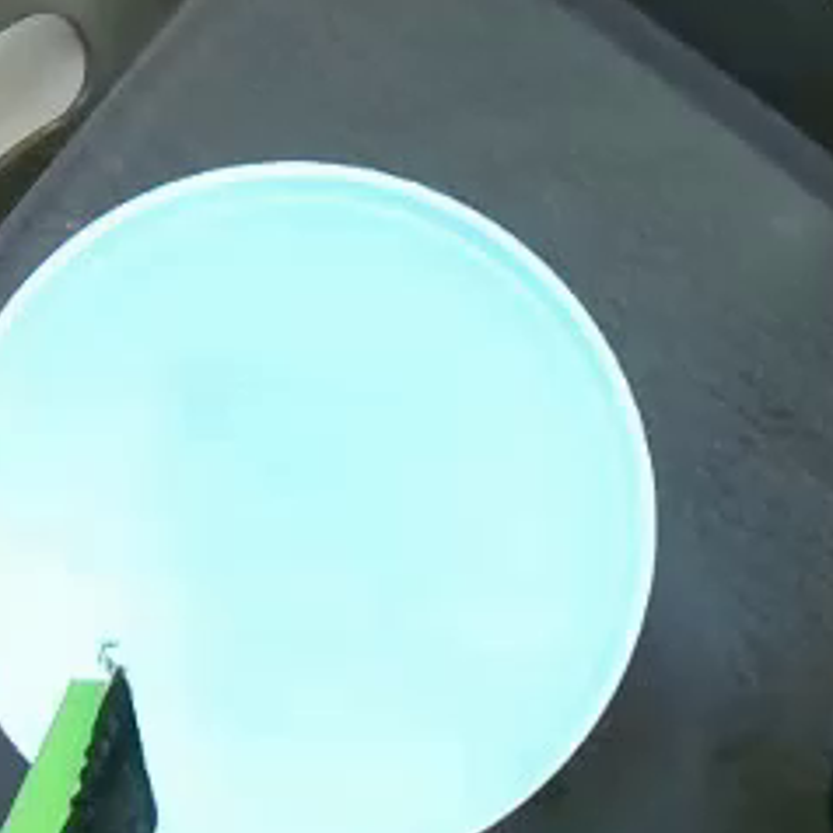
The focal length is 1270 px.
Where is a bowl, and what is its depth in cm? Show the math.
Pixel: (295, 519)
Endpoints: (4, 312), (596, 723)
Size in the image = √((596 - 4)² + (723 - 312)²) = 721 px
Actual size ≈ 11.3 cm
Distance from the camera = focal length × actual size / size in the image = 1270 × 11.3 / 721 = 19.9 cm
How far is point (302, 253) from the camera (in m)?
0.199
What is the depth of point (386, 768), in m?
0.189
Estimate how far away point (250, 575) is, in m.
0.191
